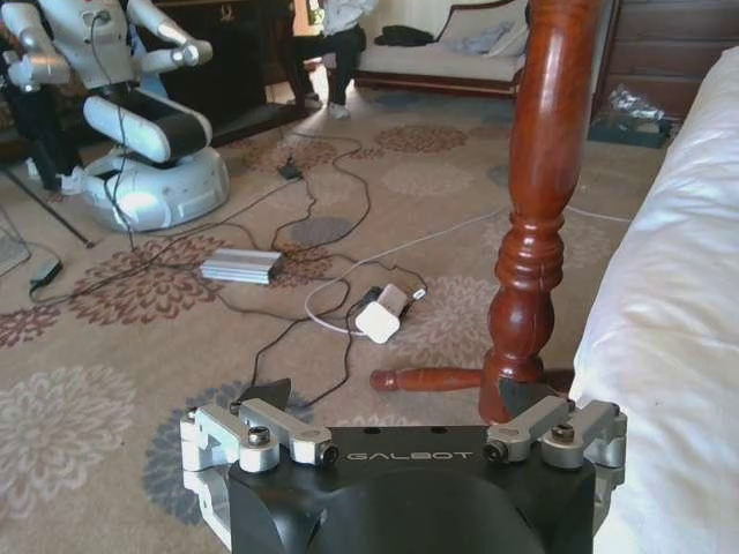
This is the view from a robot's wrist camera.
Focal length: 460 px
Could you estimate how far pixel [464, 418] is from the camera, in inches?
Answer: Roughly 39.9 inches.
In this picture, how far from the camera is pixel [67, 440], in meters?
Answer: Somewhere near 1.033 meters.
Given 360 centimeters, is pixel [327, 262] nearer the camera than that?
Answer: yes
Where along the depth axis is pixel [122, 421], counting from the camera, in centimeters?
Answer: Its depth is about 107.3 centimeters.
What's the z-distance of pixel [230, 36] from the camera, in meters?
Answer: About 2.733 meters.
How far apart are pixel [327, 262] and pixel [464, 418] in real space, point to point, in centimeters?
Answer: Straight line: 81.6 centimeters.
